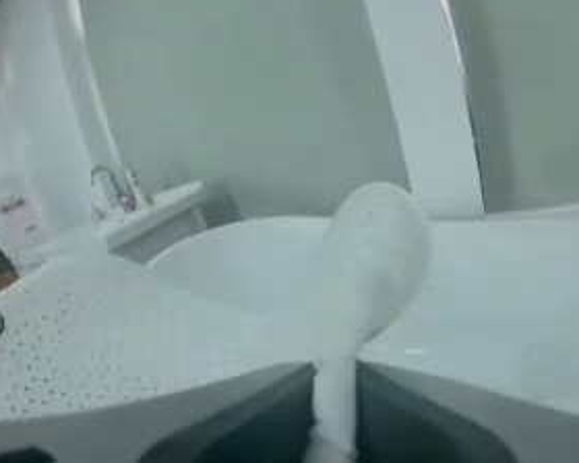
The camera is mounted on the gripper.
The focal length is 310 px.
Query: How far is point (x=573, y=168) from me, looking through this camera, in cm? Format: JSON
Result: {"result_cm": 75}
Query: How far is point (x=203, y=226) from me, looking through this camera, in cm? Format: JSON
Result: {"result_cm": 133}
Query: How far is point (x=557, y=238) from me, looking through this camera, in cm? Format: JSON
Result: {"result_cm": 62}
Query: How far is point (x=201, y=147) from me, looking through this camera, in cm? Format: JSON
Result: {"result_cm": 140}
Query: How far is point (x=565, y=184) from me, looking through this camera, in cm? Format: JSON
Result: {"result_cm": 78}
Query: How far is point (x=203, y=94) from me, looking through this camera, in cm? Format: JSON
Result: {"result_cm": 128}
